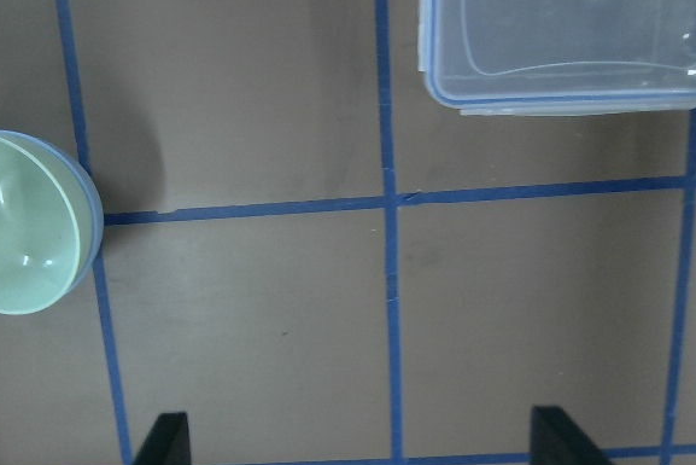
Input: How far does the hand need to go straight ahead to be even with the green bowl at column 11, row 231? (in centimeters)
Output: approx. 30.2 cm
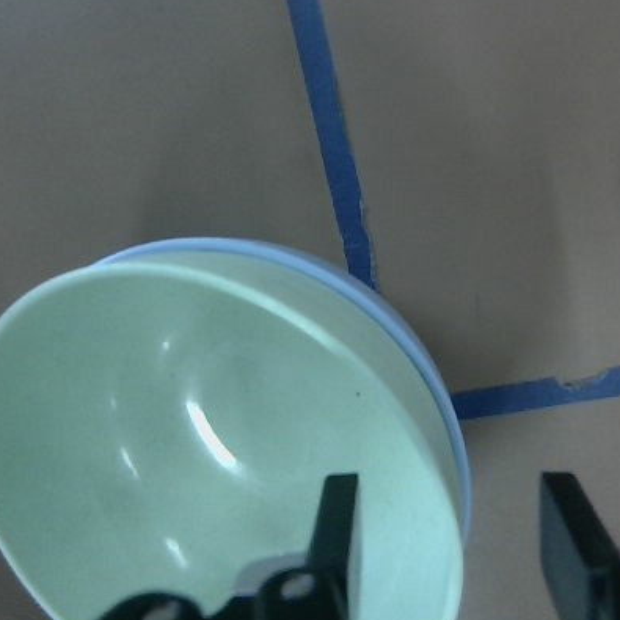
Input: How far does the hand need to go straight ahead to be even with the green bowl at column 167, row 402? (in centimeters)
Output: approx. 7.7 cm
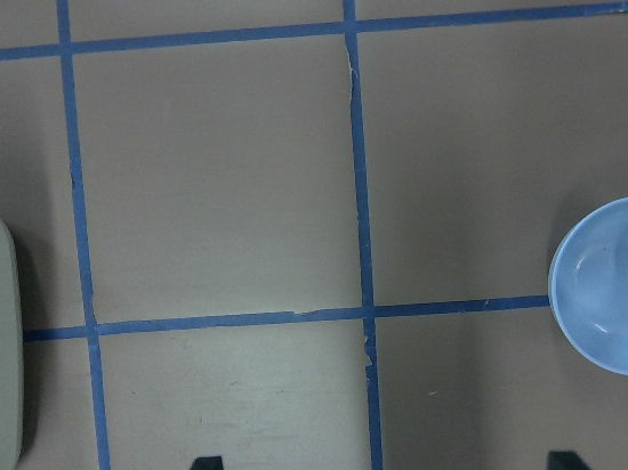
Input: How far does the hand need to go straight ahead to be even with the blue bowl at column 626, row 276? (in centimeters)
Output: approx. 29.2 cm
